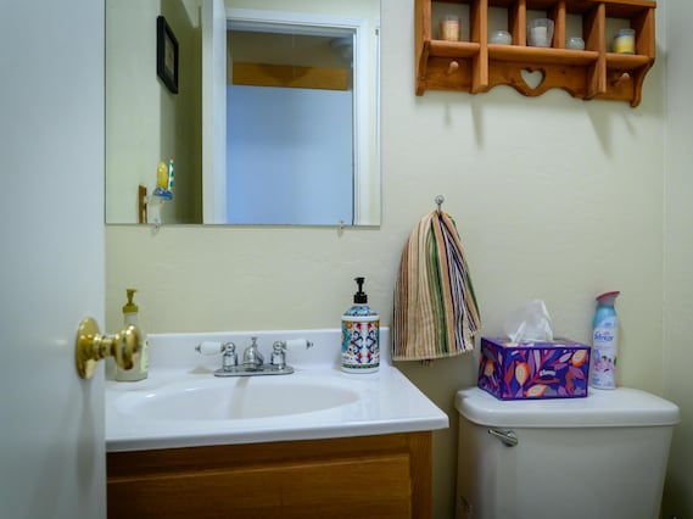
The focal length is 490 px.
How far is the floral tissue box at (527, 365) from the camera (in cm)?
112.3
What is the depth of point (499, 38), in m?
1.239
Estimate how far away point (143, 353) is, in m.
1.055
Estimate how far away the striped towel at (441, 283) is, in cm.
114.7
